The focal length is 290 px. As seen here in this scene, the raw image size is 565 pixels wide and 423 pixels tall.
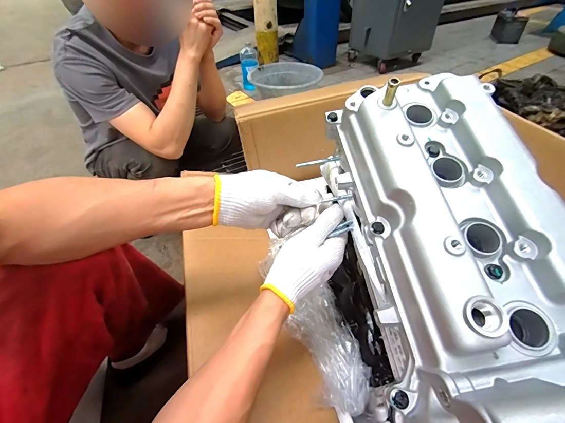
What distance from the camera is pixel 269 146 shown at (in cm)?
81.1

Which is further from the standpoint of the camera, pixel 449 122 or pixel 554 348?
pixel 449 122

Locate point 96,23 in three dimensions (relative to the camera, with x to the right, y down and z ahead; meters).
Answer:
(-0.450, -0.456, 0.701)

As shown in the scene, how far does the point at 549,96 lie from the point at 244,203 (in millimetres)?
1202

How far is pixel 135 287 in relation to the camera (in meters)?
0.505

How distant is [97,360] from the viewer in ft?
1.383

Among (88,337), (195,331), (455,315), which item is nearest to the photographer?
(455,315)

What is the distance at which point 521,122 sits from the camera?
1.931ft

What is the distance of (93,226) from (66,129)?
1832 millimetres

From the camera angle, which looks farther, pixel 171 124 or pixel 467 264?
pixel 171 124

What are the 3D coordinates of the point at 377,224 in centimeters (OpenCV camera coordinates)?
(9.8, 1.4, 30.0)

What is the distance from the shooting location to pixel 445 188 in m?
0.285

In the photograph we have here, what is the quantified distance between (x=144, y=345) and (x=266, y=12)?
1.946 meters

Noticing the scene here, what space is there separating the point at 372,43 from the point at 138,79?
193.1 cm

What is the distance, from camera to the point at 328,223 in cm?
39.4

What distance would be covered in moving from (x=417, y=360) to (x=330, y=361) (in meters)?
0.265

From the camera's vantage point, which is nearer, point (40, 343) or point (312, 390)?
point (40, 343)

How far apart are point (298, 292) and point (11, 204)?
1.056ft

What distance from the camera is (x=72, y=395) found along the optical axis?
403mm

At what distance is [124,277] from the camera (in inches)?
18.43

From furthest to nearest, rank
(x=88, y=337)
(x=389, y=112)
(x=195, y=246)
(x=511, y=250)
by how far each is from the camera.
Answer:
(x=195, y=246)
(x=88, y=337)
(x=389, y=112)
(x=511, y=250)

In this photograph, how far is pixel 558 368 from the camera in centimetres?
20.4

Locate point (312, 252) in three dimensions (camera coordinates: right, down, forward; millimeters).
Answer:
(38, 53, 372)
